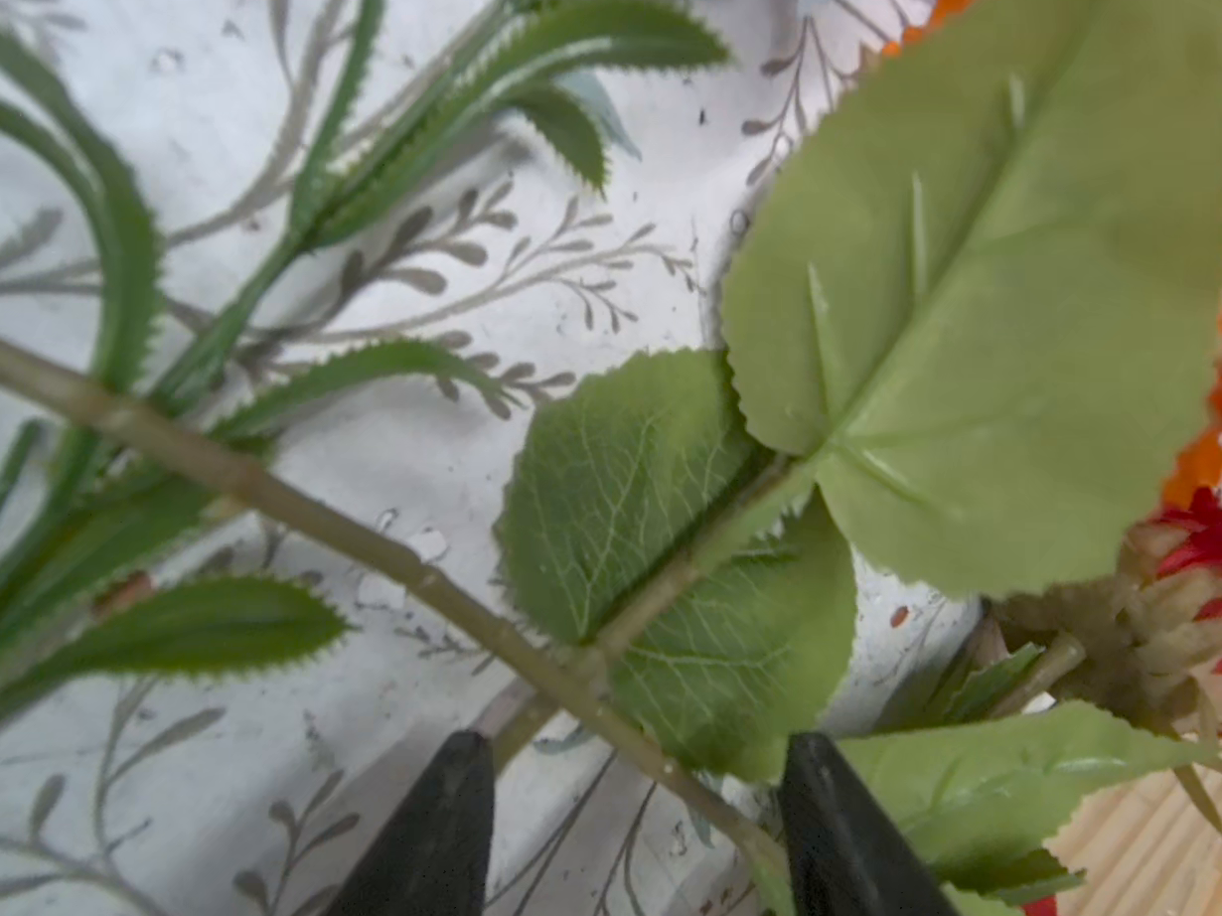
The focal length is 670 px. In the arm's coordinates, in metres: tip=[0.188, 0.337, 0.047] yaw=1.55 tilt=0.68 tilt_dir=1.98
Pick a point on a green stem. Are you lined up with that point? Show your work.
Green stem: at (269, 489)
Spot straight below the gripper: (551, 681)
Gap right in the picture ≈ -0.039 m
Gap up in the picture ≈ 0.038 m
Picture right, in the arm's axes = (cos(yaw), sin(yaw)) = (cos(1.55), sin(1.55)) = (0.021, 1.000)
Picture up, in the arm's axes = (-sin(yaw), cos(yaw)) = (-1.000, 0.021)
Move = gap right · picture right + gap up · picture up = -0.039 · (0.021, 1.000) + 0.038 · (-1.000, 0.021) = (-0.039, -0.038) m
Goal = tip + move = (0.188, 0.337) + (-0.039, -0.038) = (0.149, 0.299) m
Length of the move = √((-0.039)² + (-0.038)²) = 0.054 m
Lined up (within 0.02 m)? 0.054 ≥ 0.02, so no
